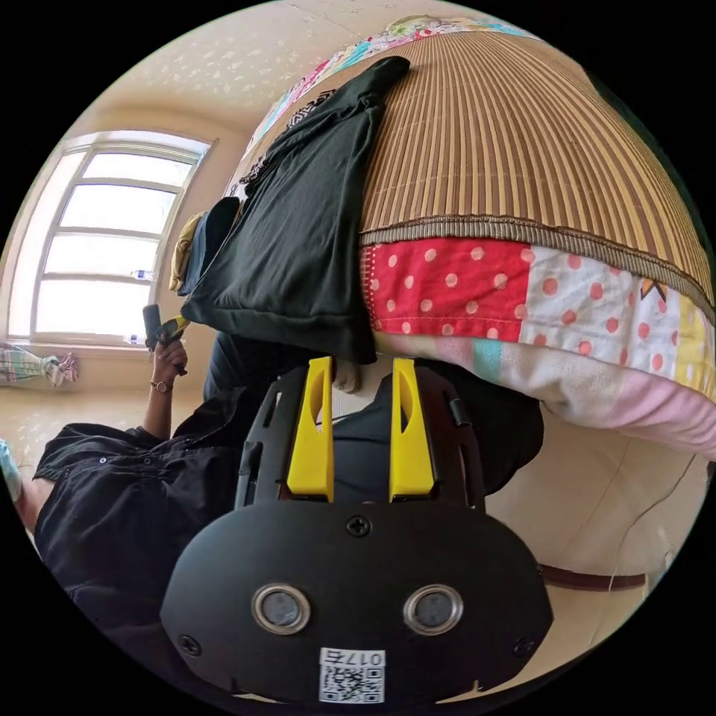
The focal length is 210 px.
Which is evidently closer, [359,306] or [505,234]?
[505,234]

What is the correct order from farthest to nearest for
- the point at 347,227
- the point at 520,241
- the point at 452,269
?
the point at 347,227 → the point at 452,269 → the point at 520,241

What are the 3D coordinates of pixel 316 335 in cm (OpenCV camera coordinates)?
(-4.7, -3.4, 22.4)

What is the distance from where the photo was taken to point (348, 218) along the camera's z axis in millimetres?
166

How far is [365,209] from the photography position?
6.42 inches

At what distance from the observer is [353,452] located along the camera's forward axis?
8.10 inches

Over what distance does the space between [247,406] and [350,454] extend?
0.393 metres

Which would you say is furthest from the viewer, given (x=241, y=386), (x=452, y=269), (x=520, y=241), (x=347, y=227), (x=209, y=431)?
(x=241, y=386)

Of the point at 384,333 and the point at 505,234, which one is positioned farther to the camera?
the point at 384,333

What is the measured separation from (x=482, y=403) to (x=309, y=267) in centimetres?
21.6

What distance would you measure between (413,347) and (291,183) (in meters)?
0.371

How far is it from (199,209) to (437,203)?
1.963 m

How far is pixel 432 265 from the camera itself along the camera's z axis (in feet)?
0.424

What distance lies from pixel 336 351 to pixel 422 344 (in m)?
0.094

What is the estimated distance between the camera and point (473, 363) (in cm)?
14.3

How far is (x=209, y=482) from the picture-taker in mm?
262

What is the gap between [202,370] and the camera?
150.1 centimetres

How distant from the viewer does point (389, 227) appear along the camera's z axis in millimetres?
142

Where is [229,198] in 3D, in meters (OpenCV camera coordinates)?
(-0.437, -0.560, 0.488)

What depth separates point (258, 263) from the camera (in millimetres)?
294

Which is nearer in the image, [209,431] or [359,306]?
[359,306]

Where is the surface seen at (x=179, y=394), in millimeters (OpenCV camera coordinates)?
(-1507, 242, 1360)

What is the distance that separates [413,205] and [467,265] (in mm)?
67
